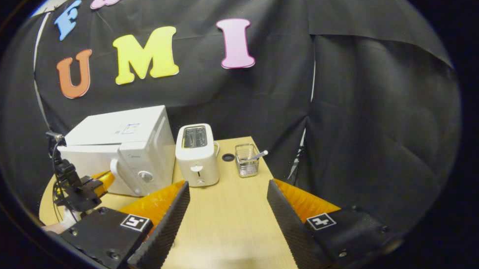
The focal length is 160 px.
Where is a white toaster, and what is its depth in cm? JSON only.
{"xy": [197, 154], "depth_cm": 44.4}
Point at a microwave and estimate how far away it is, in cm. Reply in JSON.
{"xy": [123, 148], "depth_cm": 33.6}
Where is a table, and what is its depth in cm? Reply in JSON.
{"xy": [225, 227], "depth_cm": 34.5}
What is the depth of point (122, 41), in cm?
59.4
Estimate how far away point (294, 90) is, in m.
0.81
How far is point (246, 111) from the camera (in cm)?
83.7
